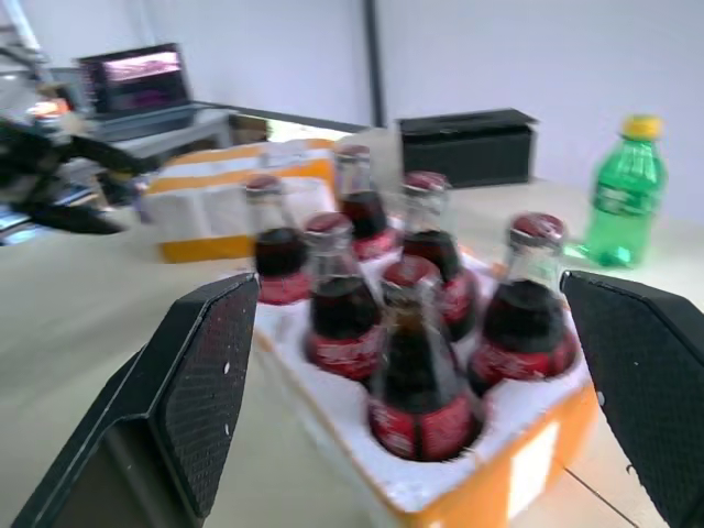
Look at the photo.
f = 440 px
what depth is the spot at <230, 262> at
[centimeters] The depth is 57.2 centimeters.
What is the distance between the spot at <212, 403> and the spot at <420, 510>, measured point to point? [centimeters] I get 14.8 centimeters.
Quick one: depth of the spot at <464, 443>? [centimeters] Approximately 21.0 centimeters.
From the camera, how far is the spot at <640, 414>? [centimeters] Its depth is about 7.4 centimeters.
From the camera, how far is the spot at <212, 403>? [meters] About 0.073 meters.
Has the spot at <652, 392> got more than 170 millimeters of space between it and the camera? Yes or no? No
